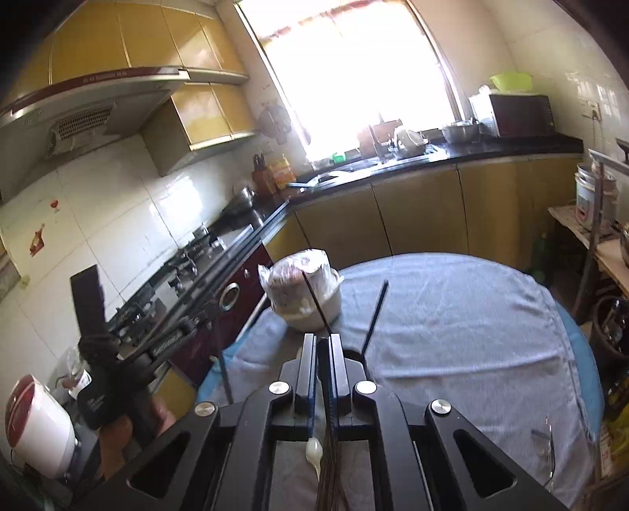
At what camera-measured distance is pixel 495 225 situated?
0.965 metres

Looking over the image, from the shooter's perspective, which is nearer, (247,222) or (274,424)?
(274,424)

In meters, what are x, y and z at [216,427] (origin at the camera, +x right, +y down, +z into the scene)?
(-0.033, 0.048, 0.061)

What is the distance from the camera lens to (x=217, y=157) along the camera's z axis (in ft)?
4.890

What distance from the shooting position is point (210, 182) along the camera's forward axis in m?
1.428

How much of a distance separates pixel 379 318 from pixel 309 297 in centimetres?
16.9

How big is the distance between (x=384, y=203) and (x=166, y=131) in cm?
119.2

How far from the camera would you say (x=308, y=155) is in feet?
5.188

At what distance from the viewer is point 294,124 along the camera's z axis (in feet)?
4.781

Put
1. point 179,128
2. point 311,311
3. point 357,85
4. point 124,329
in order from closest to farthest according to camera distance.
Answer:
point 311,311, point 124,329, point 179,128, point 357,85

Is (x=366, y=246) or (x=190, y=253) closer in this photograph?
(x=190, y=253)

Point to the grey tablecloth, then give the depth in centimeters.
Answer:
(471, 333), 39.6 centimeters

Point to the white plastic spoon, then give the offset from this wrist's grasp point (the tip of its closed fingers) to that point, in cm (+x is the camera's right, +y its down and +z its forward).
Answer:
(313, 448), offset (-1.0, 25.1, 20.1)

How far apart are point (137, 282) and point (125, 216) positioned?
13.19 inches

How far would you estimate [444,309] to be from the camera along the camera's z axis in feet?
1.565

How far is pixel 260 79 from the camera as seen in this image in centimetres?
127.2

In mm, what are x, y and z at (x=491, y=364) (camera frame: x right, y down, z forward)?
(304, 154, 324)

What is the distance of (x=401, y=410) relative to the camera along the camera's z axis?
0.223ft

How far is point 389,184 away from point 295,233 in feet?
1.732
